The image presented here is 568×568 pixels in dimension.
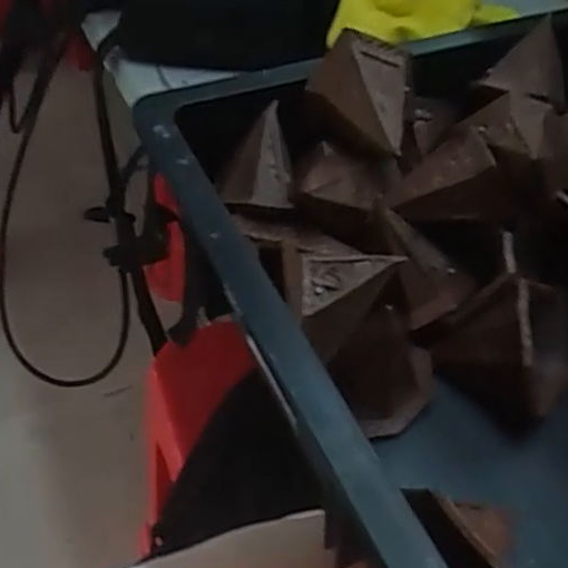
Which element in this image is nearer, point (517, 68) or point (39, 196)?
point (517, 68)

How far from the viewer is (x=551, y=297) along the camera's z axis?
35.0cm

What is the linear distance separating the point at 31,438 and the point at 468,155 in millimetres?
1004

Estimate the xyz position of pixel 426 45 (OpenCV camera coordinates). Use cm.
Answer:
(8.5, -14.2, 42.7)

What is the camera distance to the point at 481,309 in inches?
13.60

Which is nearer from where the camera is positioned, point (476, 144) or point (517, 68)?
point (476, 144)

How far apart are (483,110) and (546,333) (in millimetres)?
125

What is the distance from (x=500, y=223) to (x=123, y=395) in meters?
0.94

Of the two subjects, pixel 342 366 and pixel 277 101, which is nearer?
pixel 342 366

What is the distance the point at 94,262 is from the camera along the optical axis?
56.59 inches

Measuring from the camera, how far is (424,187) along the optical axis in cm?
36.1

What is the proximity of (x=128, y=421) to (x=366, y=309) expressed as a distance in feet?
3.13

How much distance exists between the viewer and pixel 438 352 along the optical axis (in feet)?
1.17

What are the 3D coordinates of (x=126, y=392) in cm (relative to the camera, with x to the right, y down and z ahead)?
(-26.1, 18.1, 119.9)

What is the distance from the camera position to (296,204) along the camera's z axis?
1.189ft

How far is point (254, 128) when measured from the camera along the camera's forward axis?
0.39m

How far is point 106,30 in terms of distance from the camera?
622 mm

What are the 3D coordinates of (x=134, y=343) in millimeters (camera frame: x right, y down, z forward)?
(-248, 100, 1201)

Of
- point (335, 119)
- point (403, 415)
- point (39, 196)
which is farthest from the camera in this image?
point (39, 196)

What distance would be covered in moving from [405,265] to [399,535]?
6.34 inches

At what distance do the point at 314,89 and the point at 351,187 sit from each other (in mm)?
63

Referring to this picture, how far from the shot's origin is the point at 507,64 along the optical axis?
0.42 meters

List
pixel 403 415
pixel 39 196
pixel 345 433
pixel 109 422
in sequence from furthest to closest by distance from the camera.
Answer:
pixel 39 196 > pixel 109 422 > pixel 403 415 > pixel 345 433
